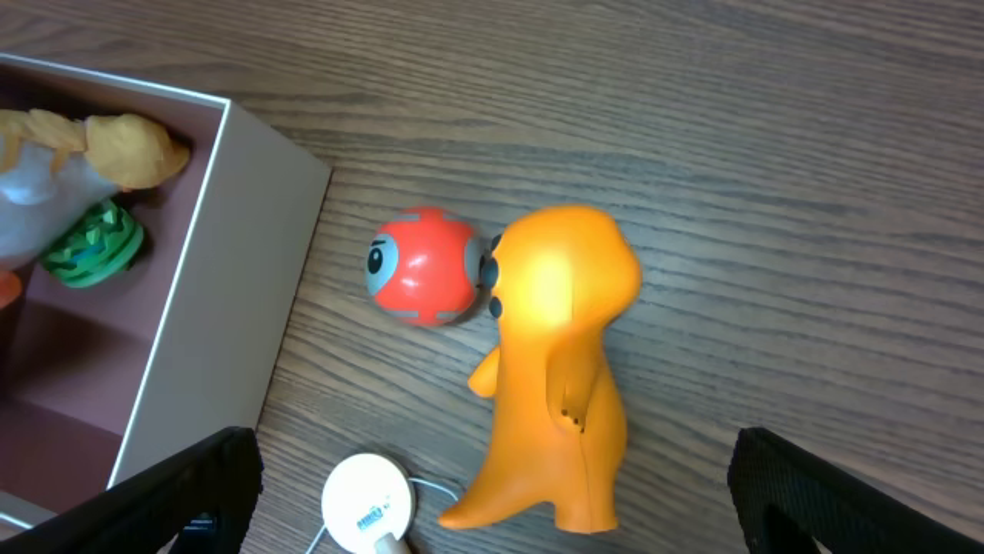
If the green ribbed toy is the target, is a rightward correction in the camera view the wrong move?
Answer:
yes
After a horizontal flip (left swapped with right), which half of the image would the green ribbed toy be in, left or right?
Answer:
right
